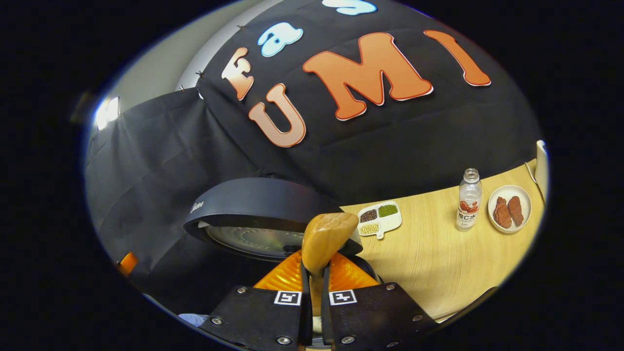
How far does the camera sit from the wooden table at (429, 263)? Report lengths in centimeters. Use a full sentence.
Relative to the camera, the wooden table at (429, 263) sits at a depth of 25.4 cm.

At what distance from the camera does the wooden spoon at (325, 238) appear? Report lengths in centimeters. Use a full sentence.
Seen from the camera, the wooden spoon at (325, 238) lies at a depth of 9.2 cm.

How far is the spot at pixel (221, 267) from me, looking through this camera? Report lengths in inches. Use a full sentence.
Seen from the camera, the spot at pixel (221, 267) lies at a depth of 27.8 in.

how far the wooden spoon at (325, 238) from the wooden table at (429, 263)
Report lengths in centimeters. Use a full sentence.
The direct distance between the wooden spoon at (325, 238) and the wooden table at (429, 263) works out to 37.9 cm.

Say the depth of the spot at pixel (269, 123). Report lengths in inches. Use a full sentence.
The range from the camera to the spot at pixel (269, 123) is 26.2 in.

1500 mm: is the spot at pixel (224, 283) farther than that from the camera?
no

